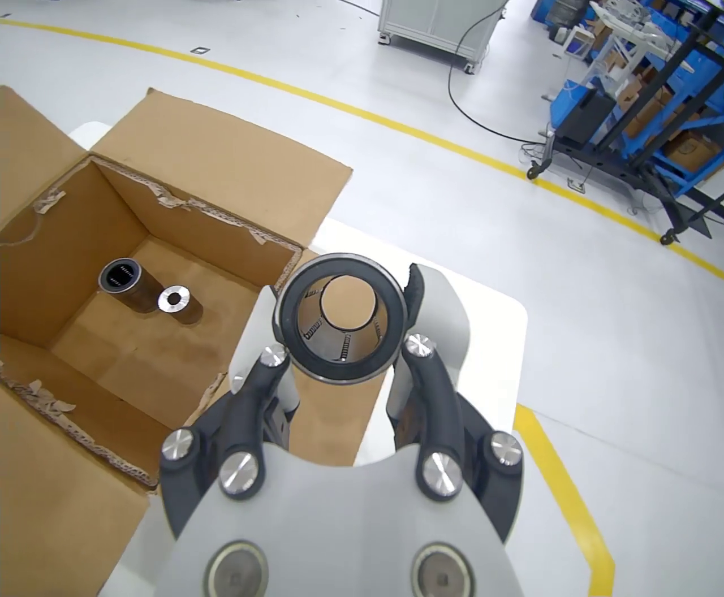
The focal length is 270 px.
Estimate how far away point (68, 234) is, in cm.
32.0
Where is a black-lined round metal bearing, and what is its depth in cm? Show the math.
Location: (330, 353)
Endpoints: (321, 380), (360, 255)
Span in pixels = sqrt((360 - 321)**2 + (380 - 255)**2) = 131 px
True span ~ 4.9 cm
Depth = focal length * true span / span in pixels = 270 * 4.9 / 131 = 10.1 cm
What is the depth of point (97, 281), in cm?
38.5
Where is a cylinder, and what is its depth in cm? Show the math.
Location: (121, 278)
Endpoints: (120, 301), (142, 268)
Span in pixels = sqrt((142 - 120)**2 + (301 - 268)**2) = 40 px
True span ~ 5.1 cm
Depth = focal length * true span / span in pixels = 270 * 5.1 / 40 = 34.4 cm
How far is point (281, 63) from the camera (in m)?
2.074
